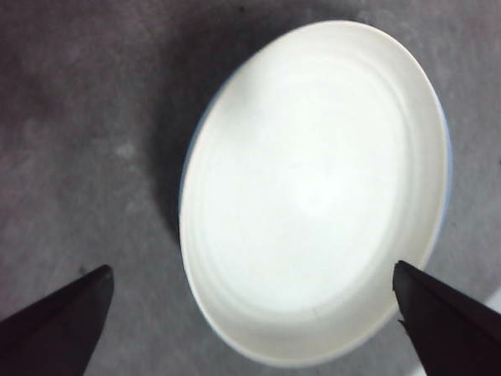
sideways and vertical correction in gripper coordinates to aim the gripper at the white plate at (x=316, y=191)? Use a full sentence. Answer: Aligning the claw with the white plate at (x=316, y=191) in the end effector's frame takes 4 cm to the right and 2 cm down.
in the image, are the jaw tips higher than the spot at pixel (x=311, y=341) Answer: Yes.
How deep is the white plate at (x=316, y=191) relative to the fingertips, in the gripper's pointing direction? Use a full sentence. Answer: The along-axis distance from the fingertips to the white plate works out to 13 cm.
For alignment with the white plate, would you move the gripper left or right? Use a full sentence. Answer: To line up with the white plate, the gripper must shift right.
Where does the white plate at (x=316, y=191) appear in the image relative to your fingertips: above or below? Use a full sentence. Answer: The white plate at (x=316, y=191) appears above the fingertips in the image.
